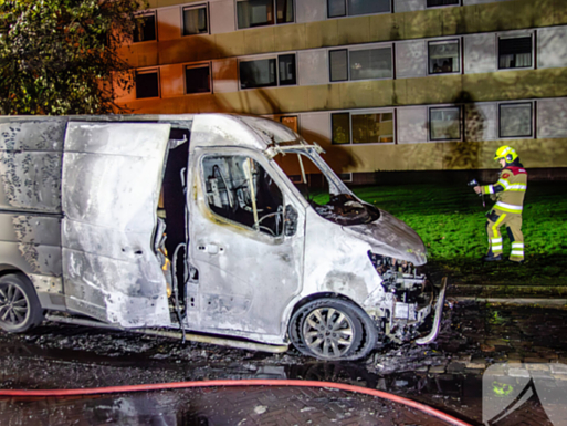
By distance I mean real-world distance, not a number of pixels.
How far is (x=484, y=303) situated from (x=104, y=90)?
1201 cm

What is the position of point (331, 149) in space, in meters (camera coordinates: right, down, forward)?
(2.11, -2.80, 25.71)

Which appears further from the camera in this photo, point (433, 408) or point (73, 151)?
point (73, 151)

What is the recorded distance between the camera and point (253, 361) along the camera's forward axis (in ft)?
19.4

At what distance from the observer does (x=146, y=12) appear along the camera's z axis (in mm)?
27325

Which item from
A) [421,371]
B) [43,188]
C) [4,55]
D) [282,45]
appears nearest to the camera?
[421,371]

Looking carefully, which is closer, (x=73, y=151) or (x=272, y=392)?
(x=272, y=392)

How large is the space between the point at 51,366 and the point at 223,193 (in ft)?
8.47

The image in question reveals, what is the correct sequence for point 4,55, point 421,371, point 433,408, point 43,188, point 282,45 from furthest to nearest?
point 282,45 > point 4,55 > point 43,188 > point 421,371 > point 433,408

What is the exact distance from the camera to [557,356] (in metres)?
5.77

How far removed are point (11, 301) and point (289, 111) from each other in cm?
2020

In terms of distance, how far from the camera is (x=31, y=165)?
6.60 m

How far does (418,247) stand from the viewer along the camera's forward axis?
600 cm

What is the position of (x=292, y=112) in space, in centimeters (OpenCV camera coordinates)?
(39, -453, 2598)

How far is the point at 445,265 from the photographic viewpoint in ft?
31.4

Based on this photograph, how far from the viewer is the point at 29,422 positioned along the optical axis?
4.70 metres

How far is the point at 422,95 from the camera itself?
957 inches

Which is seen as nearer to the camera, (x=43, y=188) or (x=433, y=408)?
(x=433, y=408)

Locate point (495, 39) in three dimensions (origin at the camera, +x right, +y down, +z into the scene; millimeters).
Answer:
(8505, -6955, 23429)

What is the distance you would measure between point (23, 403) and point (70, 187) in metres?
2.38

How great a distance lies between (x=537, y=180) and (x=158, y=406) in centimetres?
2192

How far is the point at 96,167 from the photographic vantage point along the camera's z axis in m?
6.21

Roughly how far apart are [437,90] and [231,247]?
20.4m
